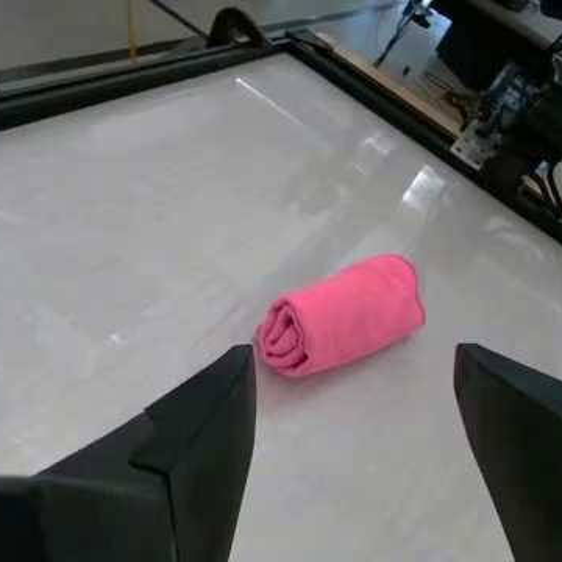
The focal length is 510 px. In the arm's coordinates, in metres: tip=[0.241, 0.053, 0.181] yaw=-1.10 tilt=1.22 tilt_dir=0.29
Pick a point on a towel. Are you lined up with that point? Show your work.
Towel: pixel (339, 319)
Spot straight below the gripper: below the picture
Offset right in the picture ≈ 0.076 m
Offset up in the picture ≈ 0.163 m
Picture right, in the arm's axes = (cos(yaw), sin(yaw)) = (cos(-1.10), sin(-1.10)) = (0.454, -0.891)
Picture up, in the arm's axes = (-sin(yaw), cos(yaw)) = (0.891, 0.454)
Move = offset right · picture right + offset up · picture up = 0.076 · (0.454, -0.891) + 0.163 · (0.891, 0.454) = (0.180, 0.006) m
New position = tip + move = (0.241, 0.053) + (0.180, 0.006) = (0.421, 0.059) m
Distance to move = √(0.180² + 0.006²) = 0.180 m
Lined up (within 0.02 m)? 0.180 ≥ 0.02, so no
